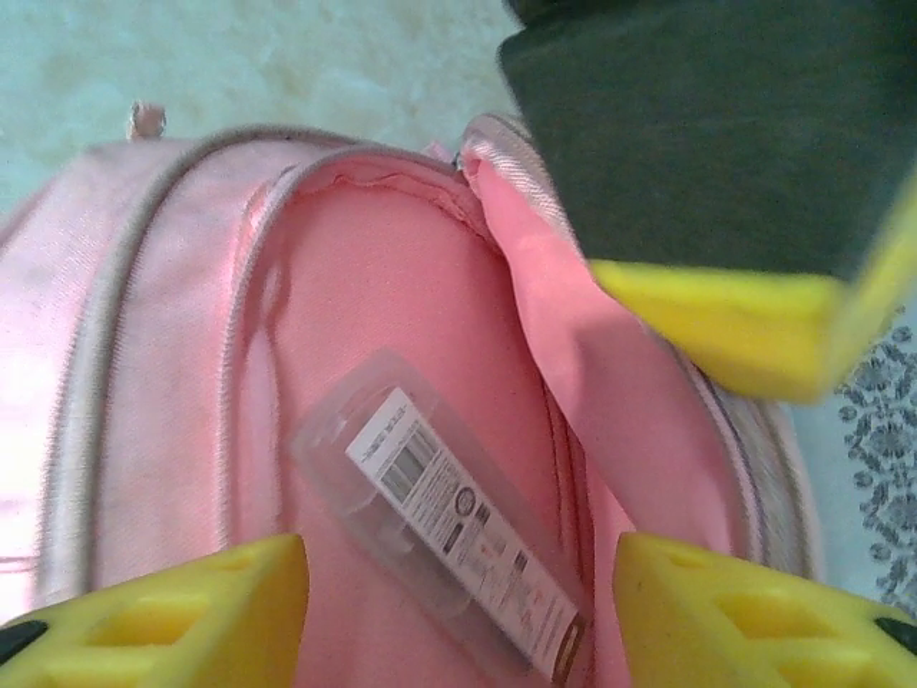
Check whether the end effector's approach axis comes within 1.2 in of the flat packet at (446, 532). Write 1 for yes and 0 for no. 0
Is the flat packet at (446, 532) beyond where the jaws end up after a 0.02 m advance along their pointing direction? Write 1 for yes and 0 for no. 1
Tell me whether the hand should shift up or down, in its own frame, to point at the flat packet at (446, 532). down
